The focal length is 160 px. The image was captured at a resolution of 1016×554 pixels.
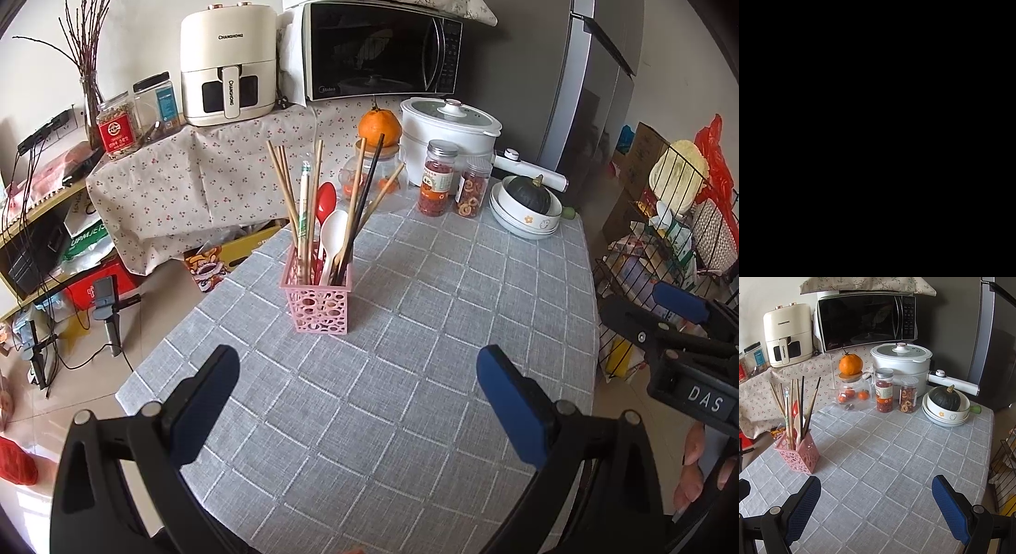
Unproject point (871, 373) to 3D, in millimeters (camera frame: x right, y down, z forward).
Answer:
(-24, -162, 597)

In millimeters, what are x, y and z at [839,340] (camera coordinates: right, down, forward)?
(-165, -330, 622)

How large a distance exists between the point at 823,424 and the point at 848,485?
0.818ft

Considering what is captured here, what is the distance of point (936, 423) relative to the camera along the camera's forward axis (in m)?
0.505

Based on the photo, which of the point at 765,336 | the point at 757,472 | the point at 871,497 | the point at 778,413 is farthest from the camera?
the point at 778,413

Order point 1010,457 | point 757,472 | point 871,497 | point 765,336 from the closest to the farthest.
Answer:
point 871,497 < point 757,472 < point 1010,457 < point 765,336

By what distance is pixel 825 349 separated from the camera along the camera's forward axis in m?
0.618

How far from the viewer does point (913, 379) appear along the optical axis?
1.648 ft

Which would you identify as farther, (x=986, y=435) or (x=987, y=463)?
(x=986, y=435)

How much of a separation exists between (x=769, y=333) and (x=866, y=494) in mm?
752

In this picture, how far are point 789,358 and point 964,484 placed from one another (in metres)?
0.770

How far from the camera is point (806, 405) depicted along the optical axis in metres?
0.740

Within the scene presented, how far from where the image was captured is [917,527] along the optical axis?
0.262 m

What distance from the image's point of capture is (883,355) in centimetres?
52.5

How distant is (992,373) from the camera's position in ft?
2.118

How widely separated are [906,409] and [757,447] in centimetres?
91.0

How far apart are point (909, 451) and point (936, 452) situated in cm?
7.8

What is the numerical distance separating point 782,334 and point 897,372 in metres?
0.525

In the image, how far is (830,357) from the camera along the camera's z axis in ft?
2.247

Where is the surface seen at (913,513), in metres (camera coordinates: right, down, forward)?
(0.080, 0.209, 0.289)

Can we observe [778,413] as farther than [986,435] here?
Yes

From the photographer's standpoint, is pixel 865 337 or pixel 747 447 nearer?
pixel 865 337

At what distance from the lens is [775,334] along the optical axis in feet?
1.721
